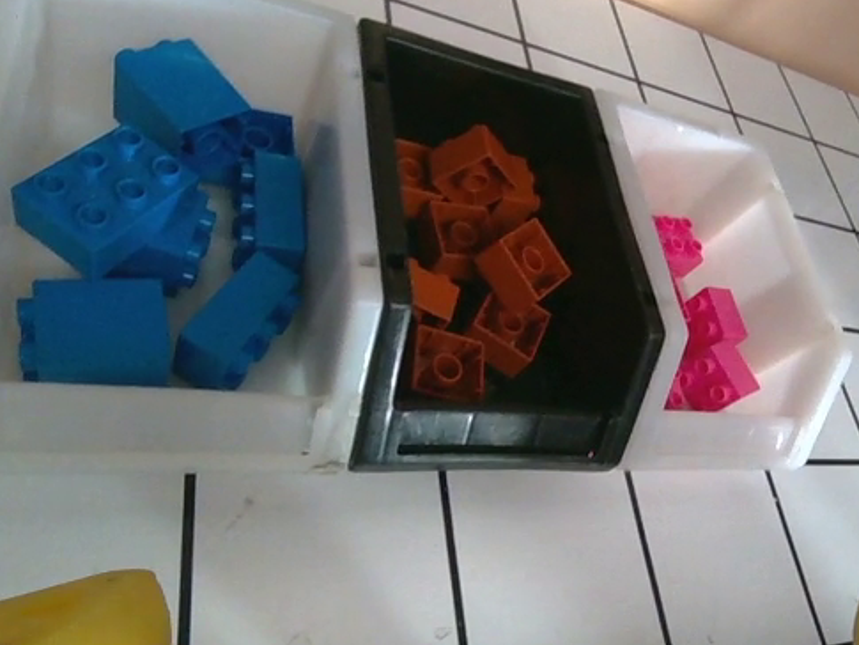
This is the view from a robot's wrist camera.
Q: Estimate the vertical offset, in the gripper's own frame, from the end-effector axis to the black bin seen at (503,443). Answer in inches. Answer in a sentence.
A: Go 3.2 in down.
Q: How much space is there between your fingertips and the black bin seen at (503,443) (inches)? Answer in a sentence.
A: That's about 7.1 in.
